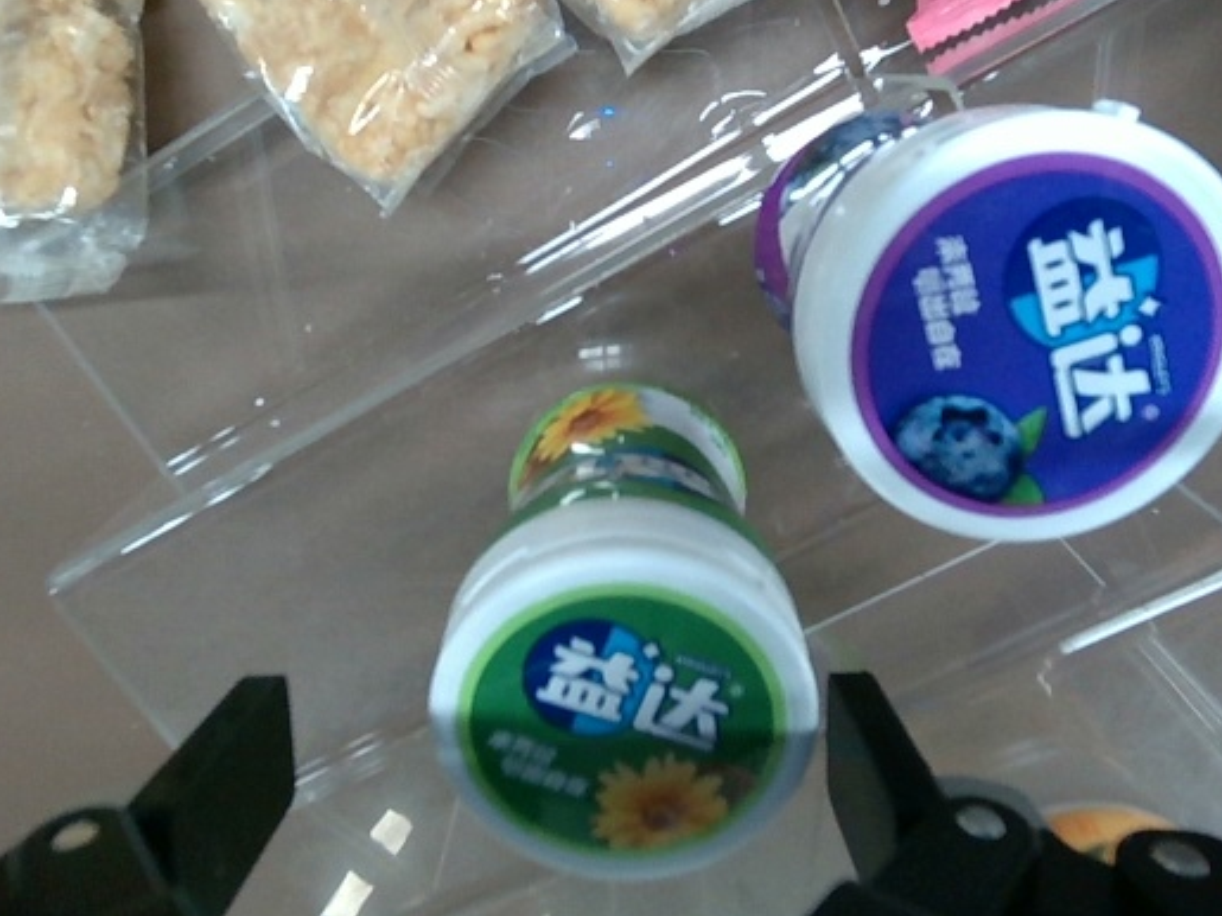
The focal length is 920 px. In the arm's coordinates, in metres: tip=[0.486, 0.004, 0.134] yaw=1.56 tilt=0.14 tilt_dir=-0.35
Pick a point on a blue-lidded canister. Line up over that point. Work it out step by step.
Blue-lidded canister: pixel (1019, 323)
Spot straight below the gripper: (567, 683)
Error right in the image ≈ 0.059 m
Error up in the image ≈ 0.067 m
Image right, in the arm's axes = (cos(yaw), sin(yaw)) = (cos(1.56), sin(1.56)) = (0.011, 1.000)
Image up, in the arm's axes = (-sin(yaw), cos(yaw)) = (-1.000, 0.011)
Move = error right × image right + error up × image up = 0.059 × (0.011, 1.000) + 0.067 × (-1.000, 0.011) = (-0.066, 0.060) m
Goal = tip + move = (0.486, 0.004) + (-0.066, 0.060) = (0.420, 0.064) m
Distance to move = √((-0.066)² + 0.060²) = 0.089 m
Lined up already (within 0.02 m)? 0.089 ≥ 0.02, so no
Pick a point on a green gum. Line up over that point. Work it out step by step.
Green gum: pixel (625, 682)
Spot straight below the gripper: (567, 683)
Error right in the image ≈ 0.011 m
Error up in the image ≈ 0.017 m
Image right, in the arm's axes = (cos(yaw), sin(yaw)) = (cos(1.56), sin(1.56)) = (0.011, 1.000)
Image up, in the arm's axes = (-sin(yaw), cos(yaw)) = (-1.000, 0.011)
Move = error right × image right + error up × image up = 0.011 × (0.011, 1.000) + 0.017 × (-1.000, 0.011) = (-0.017, 0.011) m
Goal = tip + move = (0.486, 0.004) + (-0.017, 0.011) = (0.469, 0.015) m
Distance to move = √((-0.017)² + 0.011²) = 0.02025 m
Lined up already (within 0.02 m)? 0.02025 ≥ 0.02, so no
